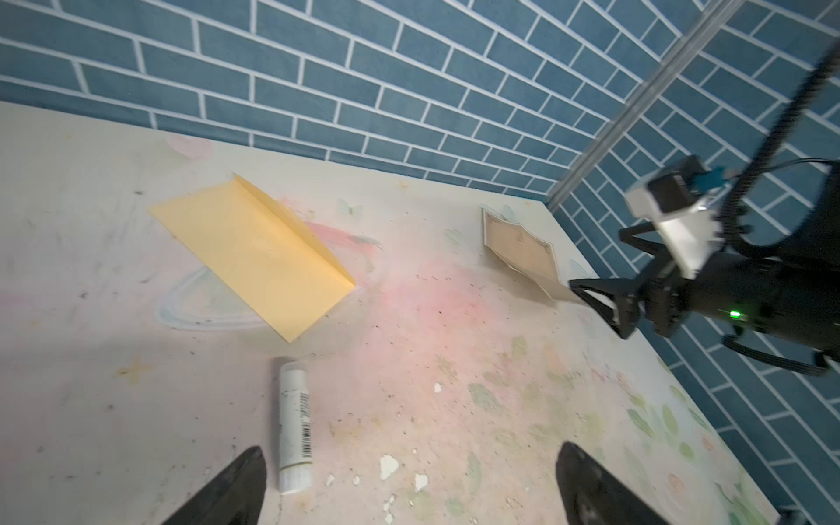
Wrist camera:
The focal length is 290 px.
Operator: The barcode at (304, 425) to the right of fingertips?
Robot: Nope.
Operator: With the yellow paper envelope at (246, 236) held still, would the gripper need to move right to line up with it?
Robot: Nope.
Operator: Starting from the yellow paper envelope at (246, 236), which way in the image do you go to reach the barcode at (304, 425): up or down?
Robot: Down.
